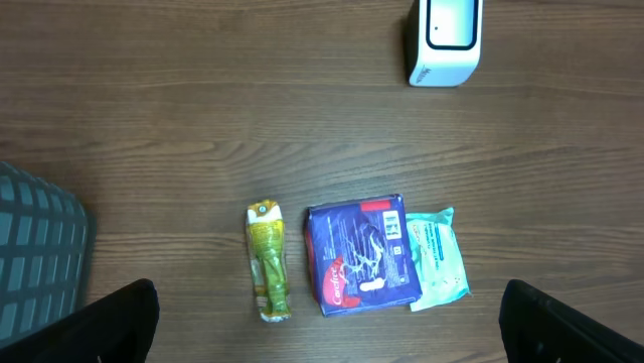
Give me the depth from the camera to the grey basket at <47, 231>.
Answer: Around 31.3 cm.
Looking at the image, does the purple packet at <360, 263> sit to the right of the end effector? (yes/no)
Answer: yes
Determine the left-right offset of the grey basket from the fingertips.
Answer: For the grey basket: 26.7 cm left.
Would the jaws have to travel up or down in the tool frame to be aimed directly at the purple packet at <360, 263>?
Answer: The gripper should go down.
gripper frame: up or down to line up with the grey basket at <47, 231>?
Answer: It's down.
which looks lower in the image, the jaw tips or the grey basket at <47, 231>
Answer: The jaw tips are lower in the image.
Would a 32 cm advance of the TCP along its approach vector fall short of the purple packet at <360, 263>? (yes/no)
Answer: no
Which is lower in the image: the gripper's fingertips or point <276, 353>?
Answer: Point <276, 353> is lower in the image.
